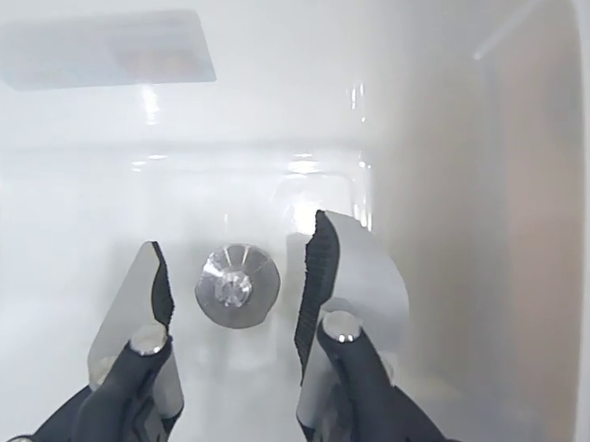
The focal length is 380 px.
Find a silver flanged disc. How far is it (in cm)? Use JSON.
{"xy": [240, 278], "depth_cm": 10.6}
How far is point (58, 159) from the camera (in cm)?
15.8
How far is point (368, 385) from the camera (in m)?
0.075
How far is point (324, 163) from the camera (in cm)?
15.2
